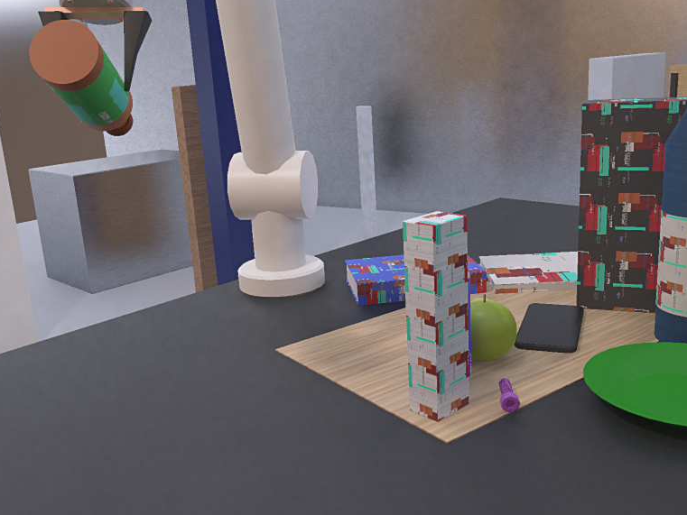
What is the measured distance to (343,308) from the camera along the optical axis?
1050mm

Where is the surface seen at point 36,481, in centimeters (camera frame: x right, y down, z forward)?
(-27.5, 20.0, 65.4)

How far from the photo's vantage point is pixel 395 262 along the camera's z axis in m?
1.140

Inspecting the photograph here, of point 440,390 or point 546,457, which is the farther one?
point 440,390

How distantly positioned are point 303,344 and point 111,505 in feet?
1.180

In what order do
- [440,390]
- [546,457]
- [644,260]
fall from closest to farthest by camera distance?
[546,457], [440,390], [644,260]

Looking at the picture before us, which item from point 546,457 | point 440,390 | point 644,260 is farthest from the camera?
point 644,260

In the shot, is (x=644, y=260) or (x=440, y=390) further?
(x=644, y=260)

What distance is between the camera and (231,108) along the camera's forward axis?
2.736 metres

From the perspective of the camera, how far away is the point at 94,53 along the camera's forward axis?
22.28 inches

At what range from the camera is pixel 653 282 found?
0.946 meters

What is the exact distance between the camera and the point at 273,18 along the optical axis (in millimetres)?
1006

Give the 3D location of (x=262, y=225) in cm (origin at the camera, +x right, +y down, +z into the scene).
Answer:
(-12.4, -4.8, 111.5)

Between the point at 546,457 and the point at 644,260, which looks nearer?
the point at 546,457

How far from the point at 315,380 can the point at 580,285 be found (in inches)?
15.60

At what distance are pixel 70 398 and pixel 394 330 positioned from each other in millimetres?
400

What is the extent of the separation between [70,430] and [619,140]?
2.370 feet

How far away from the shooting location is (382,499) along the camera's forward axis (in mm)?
596

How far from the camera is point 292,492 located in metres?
0.614

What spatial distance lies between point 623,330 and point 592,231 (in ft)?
0.448

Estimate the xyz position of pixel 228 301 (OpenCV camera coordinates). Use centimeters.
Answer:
(-17.5, 6.7, 111.3)

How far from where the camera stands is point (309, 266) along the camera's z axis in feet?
3.763

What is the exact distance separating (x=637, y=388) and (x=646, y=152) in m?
0.318
